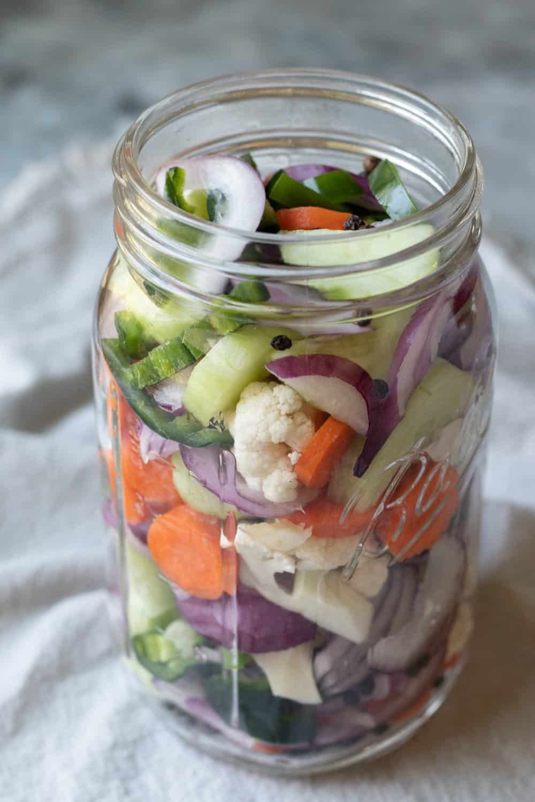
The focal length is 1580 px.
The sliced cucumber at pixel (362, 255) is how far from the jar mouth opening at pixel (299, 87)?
about 3.3 in
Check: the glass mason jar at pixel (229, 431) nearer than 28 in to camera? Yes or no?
yes
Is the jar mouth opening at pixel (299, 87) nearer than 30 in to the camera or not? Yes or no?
yes
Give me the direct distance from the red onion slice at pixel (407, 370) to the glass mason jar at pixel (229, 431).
about 1.8 in
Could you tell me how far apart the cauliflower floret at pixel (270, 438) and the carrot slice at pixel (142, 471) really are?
about 1.9 in
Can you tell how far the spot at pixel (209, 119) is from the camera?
about 16.9 in
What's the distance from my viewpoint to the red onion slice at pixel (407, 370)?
about 14.6 in
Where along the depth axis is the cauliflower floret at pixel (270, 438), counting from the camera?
about 14.5 in
